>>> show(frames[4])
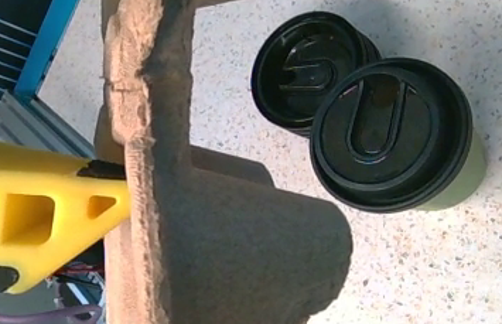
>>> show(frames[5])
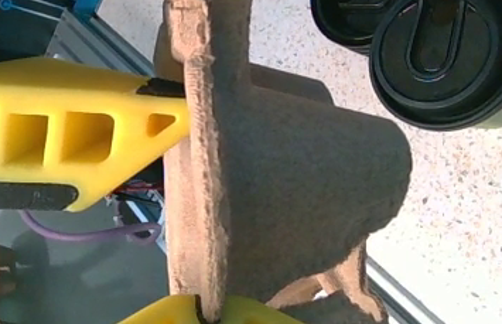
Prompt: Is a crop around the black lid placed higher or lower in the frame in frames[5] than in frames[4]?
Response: higher

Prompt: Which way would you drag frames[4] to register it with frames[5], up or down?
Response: up

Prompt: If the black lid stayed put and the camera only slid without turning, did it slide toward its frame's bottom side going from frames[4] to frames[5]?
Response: yes

